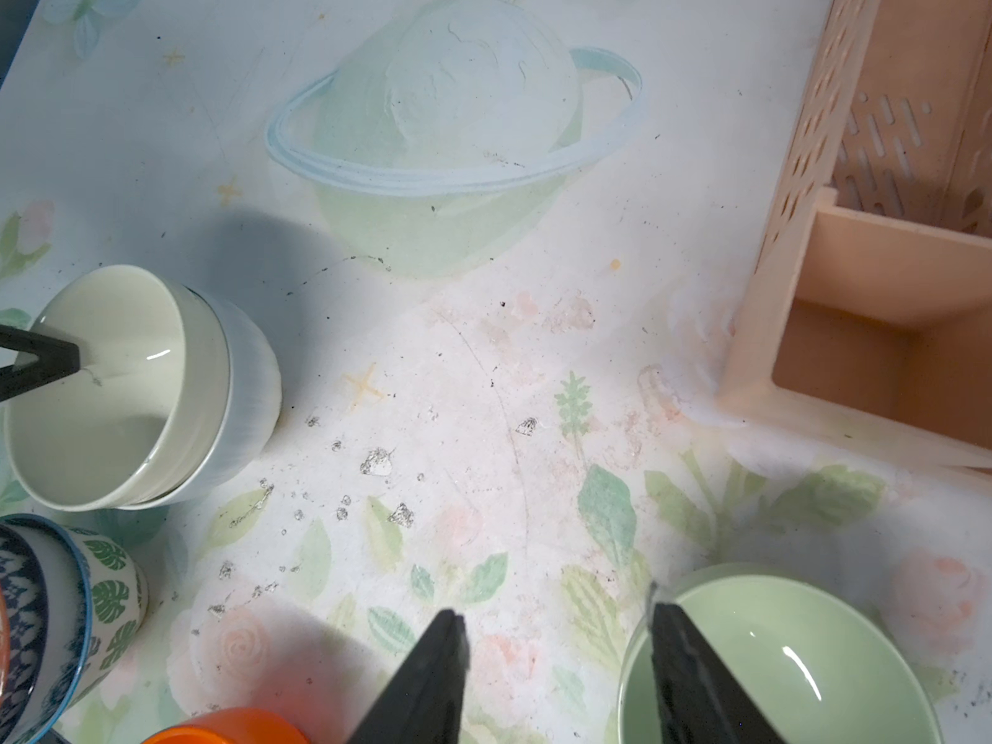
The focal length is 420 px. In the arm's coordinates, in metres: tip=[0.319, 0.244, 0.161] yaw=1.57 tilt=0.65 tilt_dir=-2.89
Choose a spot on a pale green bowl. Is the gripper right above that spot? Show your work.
Pale green bowl: at (821, 670)
Spot straight below the gripper: (596, 524)
Error right in the image ≈ 0.111 m
Error up in the image ≈ -0.061 m
Image right, in the arm's axes = (cos(yaw), sin(yaw)) = (cos(1.57), sin(1.57)) = (0.001, 1.000)
Image up, in the arm's axes = (-sin(yaw), cos(yaw)) = (-1.000, 0.001)
Move = error right × image right + error up × image up = 0.111 × (0.001, 1.000) + (-0.061) × (-1.000, 0.001) = (0.061, 0.111) m
Goal = tip + move = (0.319, 0.244) + (0.061, 0.111) = (0.380, 0.355) m
Length of the move = √(0.061² + 0.111²) = 0.127 m
Lined up (within 0.02 m)? 0.127 ≥ 0.02, so no
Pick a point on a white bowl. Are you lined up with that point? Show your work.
White bowl: at (254, 378)
Spot straight below the gripper: (596, 524)
Error right in the image ≈ -0.185 m
Error up in the image ≈ 0.075 m
Image right, in the arm's axes = (cos(yaw), sin(yaw)) = (cos(1.57), sin(1.57)) = (0.001, 1.000)
Image up, in the arm's axes = (-sin(yaw), cos(yaw)) = (-1.000, 0.001)
Move = error right × image right + error up × image up = -0.185 × (0.001, 1.000) + 0.075 × (-1.000, 0.001) = (-0.075, -0.185) m
Goal = tip + move = (0.319, 0.244) + (-0.075, -0.185) = (0.244, 0.059) m
Length of the move = √((-0.075)² + (-0.185)²) = 0.200 m
Lined up (within 0.02 m)? 0.200 ≥ 0.02, so no
